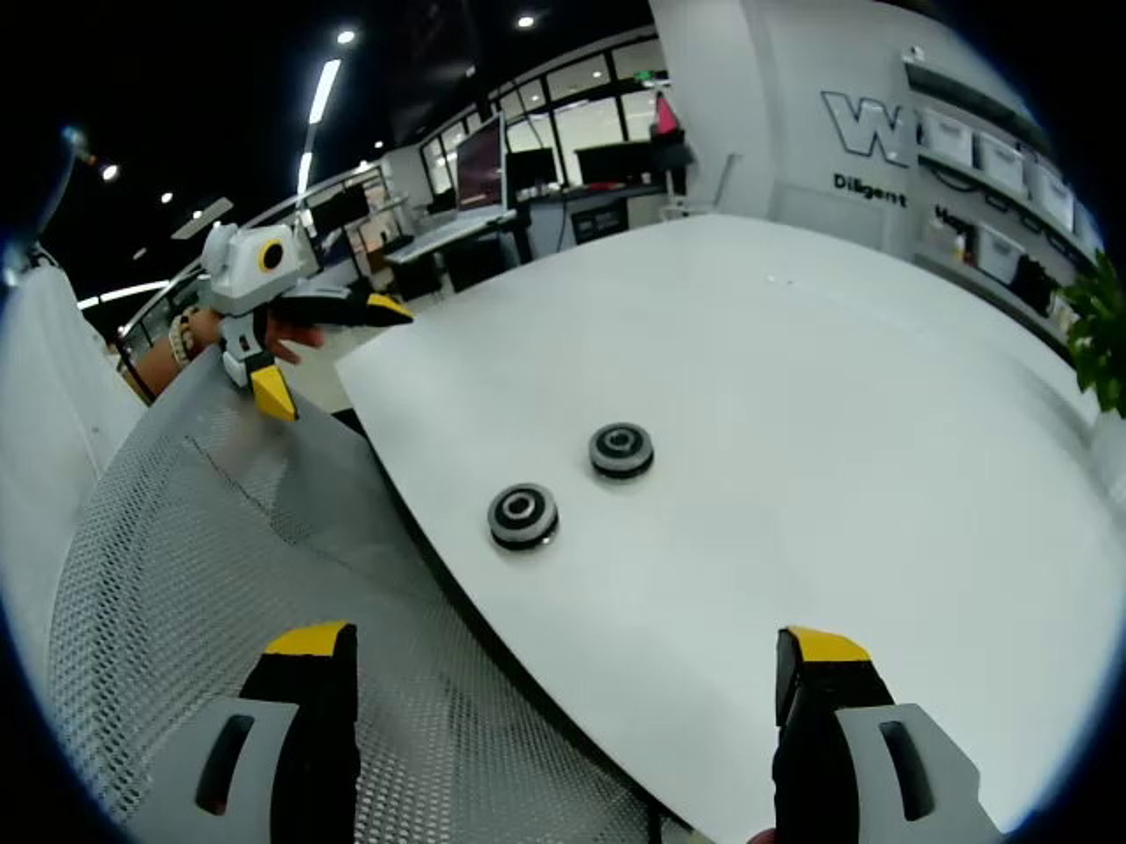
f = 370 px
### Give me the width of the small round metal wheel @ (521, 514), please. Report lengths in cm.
~3.9 centimetres.

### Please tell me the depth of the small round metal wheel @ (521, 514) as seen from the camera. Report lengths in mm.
~211 millimetres.

